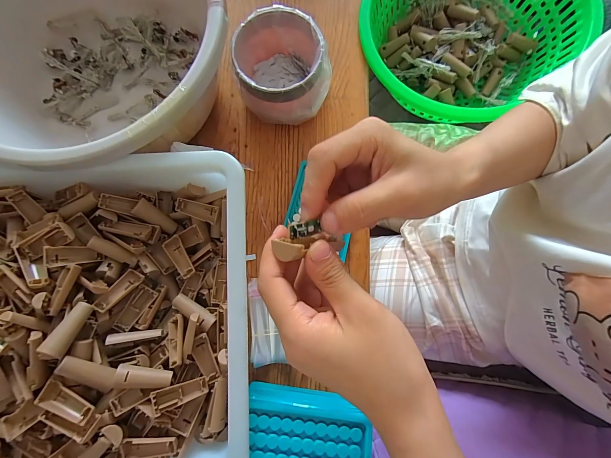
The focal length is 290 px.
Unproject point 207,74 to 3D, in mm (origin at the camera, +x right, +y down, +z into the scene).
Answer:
(-102, -162, 306)

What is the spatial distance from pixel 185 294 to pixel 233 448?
0.155 metres

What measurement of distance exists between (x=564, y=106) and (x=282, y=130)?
0.319 metres

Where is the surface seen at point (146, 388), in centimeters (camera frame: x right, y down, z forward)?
(-15.1, 15.2, 27.8)

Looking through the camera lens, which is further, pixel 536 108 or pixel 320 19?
pixel 320 19

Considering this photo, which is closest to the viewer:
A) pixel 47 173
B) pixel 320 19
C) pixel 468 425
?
pixel 47 173

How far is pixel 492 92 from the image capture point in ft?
1.629

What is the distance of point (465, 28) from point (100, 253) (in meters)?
0.611

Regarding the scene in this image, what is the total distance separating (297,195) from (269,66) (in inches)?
7.99

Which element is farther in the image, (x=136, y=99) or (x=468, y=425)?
(x=136, y=99)

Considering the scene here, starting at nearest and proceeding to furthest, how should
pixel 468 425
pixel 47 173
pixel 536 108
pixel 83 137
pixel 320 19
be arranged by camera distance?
pixel 536 108
pixel 47 173
pixel 468 425
pixel 83 137
pixel 320 19

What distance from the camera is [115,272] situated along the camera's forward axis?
1.032ft

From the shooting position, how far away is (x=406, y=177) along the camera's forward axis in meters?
0.163

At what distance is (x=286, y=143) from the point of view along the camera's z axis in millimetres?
436

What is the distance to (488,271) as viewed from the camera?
36.1cm

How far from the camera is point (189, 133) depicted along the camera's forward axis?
0.389 m

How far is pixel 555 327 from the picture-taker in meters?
0.254

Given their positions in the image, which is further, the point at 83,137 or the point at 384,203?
the point at 83,137

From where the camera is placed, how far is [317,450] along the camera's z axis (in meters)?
0.283

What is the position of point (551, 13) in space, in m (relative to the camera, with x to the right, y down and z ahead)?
(0.384, -0.336, 0.456)

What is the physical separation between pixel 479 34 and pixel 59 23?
63.6 centimetres

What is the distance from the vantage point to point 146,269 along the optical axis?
0.319 m

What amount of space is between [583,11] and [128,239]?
2.211ft
